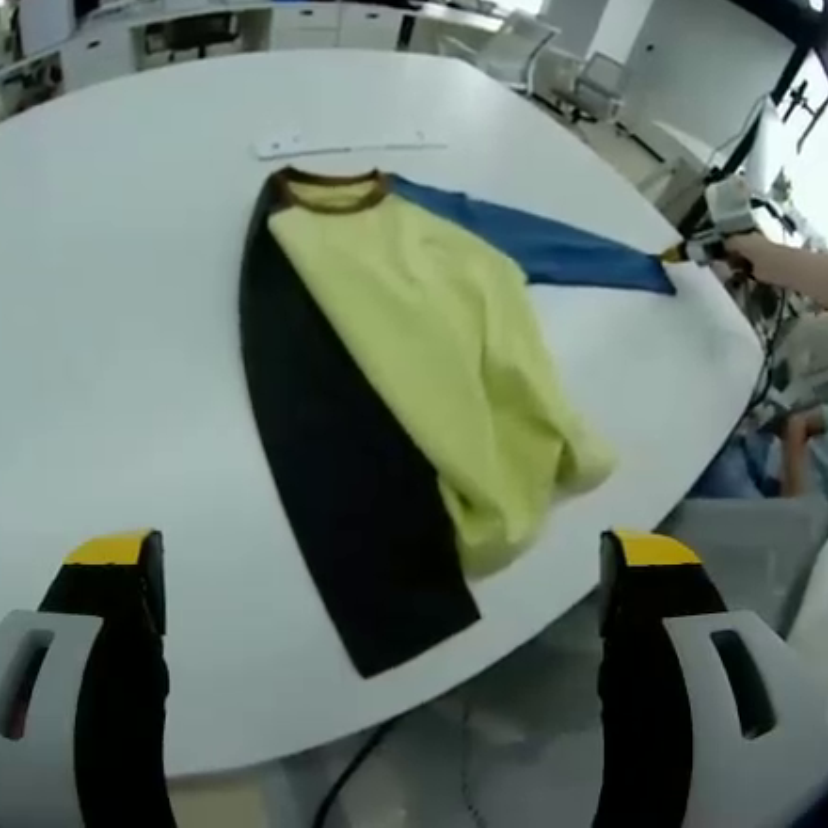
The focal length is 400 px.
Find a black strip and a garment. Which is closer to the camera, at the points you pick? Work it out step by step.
Black strip: pixel (369, 518), depth ≈ 24.6 cm
Garment: pixel (428, 305), depth ≈ 32.3 cm
Comparison: 24.6 < 32.3
Closer: black strip
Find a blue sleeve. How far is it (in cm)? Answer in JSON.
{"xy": [557, 253], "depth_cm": 43.8}
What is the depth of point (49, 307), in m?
0.283
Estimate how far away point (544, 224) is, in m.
0.469
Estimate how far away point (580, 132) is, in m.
2.828
